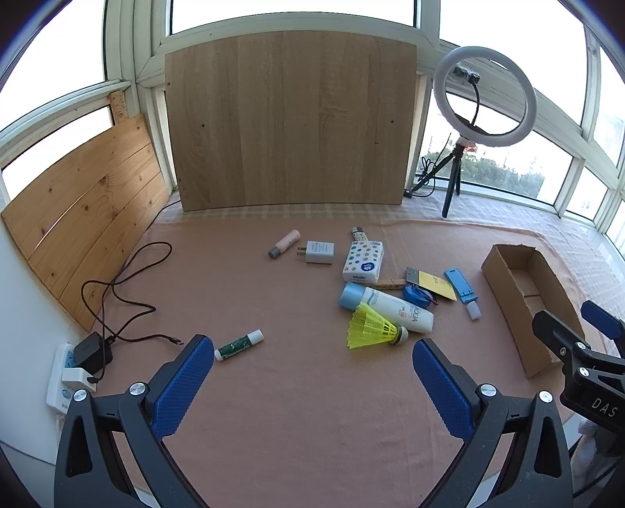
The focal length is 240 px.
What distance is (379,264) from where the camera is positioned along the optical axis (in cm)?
37.1

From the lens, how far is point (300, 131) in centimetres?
45.1

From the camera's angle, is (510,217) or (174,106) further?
(510,217)

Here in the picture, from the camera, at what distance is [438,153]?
563 millimetres

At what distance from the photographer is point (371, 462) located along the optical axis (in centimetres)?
19.9

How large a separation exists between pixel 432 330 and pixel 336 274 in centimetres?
18.0

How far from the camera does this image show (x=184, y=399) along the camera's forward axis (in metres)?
0.073

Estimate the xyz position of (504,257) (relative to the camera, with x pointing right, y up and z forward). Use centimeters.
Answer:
(40.2, 1.9, 39.0)

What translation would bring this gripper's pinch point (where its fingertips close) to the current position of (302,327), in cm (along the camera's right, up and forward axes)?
(-1.6, -5.0, 19.8)

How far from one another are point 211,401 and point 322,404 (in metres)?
0.138

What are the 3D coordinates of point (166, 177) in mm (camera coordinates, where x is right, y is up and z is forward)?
(-427, 258, 567)

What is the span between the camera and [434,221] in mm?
515

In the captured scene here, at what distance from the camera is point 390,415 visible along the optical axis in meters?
0.241

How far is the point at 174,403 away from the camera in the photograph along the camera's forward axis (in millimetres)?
65

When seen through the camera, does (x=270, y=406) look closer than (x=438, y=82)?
Yes

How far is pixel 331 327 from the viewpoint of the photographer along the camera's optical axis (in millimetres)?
330

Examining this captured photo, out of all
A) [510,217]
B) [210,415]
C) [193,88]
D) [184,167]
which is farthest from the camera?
[510,217]

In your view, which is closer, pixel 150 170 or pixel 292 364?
pixel 292 364

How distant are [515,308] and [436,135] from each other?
49.4cm

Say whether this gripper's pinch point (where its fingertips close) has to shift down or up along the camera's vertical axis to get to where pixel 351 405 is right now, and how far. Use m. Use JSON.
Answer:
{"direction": "down", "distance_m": 0.131}

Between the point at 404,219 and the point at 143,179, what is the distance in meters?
0.642

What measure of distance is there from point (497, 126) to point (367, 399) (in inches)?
26.74

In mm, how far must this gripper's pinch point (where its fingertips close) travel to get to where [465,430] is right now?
94

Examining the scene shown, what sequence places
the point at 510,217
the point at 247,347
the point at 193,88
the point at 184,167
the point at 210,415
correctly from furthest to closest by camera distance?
the point at 510,217, the point at 184,167, the point at 193,88, the point at 247,347, the point at 210,415

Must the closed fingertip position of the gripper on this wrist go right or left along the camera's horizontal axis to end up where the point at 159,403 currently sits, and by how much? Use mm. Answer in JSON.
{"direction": "left", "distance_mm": 50}

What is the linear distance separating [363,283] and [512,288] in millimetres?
272

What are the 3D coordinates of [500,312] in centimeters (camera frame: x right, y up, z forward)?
(34.1, -8.4, 33.7)
